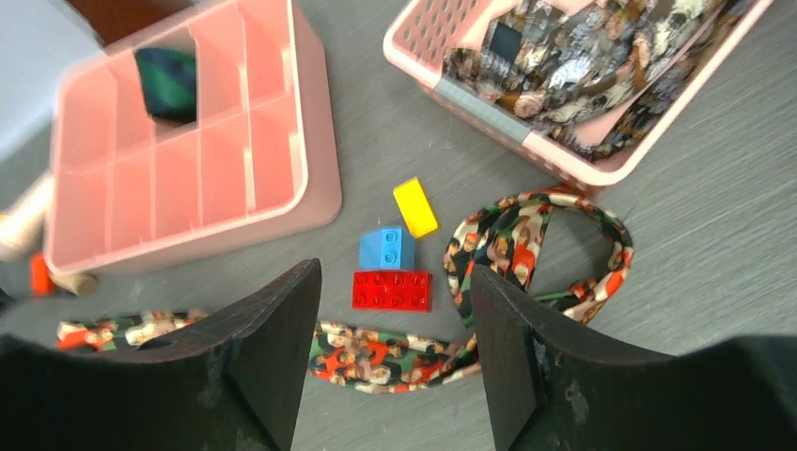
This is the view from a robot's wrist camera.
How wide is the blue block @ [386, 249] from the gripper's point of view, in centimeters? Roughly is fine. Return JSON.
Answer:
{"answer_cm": 4}
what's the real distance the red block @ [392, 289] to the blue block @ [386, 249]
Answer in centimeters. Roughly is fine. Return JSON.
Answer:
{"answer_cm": 3}
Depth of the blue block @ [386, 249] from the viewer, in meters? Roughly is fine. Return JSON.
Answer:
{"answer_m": 0.32}
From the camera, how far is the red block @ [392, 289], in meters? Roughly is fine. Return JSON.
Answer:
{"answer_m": 0.33}
